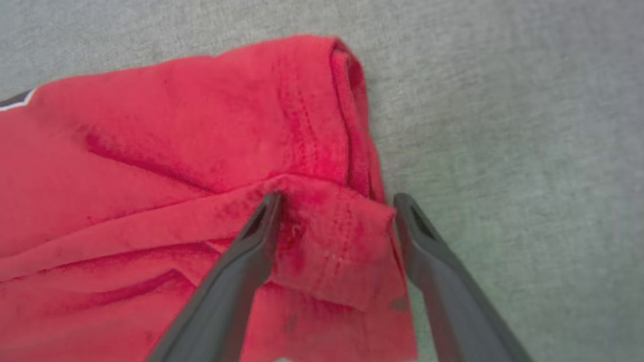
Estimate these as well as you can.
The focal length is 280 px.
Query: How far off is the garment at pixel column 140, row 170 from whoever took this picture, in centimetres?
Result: 12.1 centimetres
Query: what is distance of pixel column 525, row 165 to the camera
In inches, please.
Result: 3.8 inches
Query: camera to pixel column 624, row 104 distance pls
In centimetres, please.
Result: 9.0 centimetres
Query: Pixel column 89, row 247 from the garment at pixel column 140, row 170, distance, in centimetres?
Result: 3.9 centimetres
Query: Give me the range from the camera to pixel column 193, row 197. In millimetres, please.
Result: 117 millimetres
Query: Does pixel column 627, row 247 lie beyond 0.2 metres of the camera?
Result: Nope
